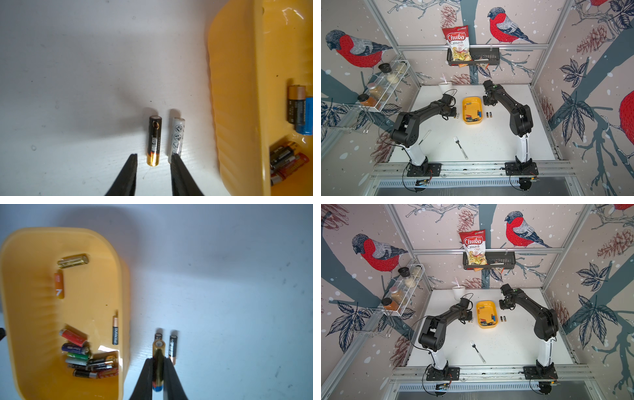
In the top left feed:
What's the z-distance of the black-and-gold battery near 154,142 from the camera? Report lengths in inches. I'd estimate 4.6 inches.
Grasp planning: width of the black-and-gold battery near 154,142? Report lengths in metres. Just about 0.013 metres.
